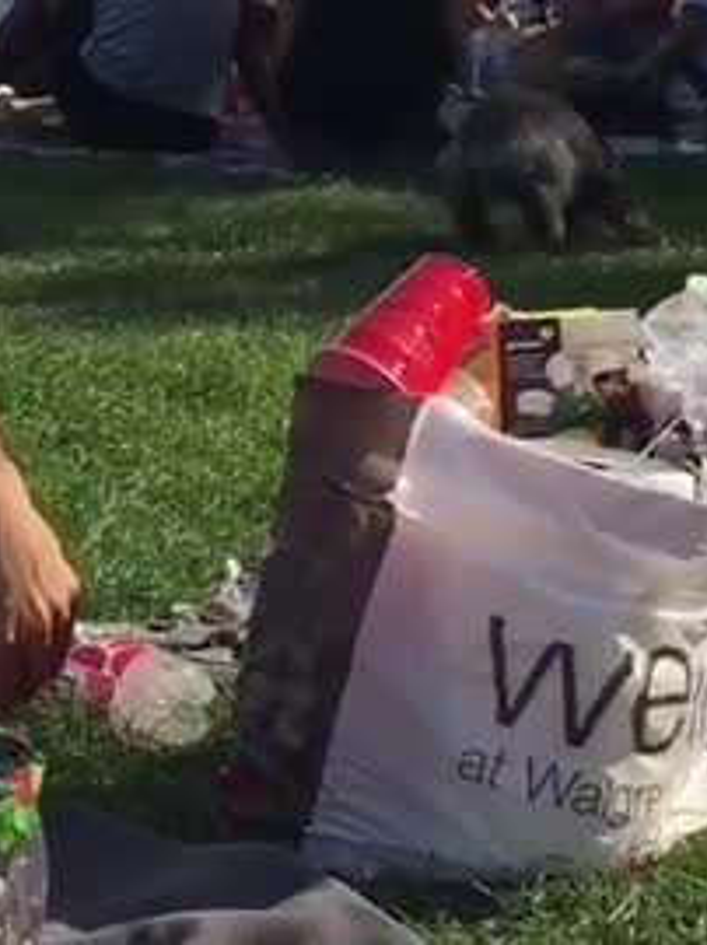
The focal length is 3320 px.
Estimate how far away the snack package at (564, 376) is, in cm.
315.6
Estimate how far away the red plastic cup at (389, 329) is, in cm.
309.2
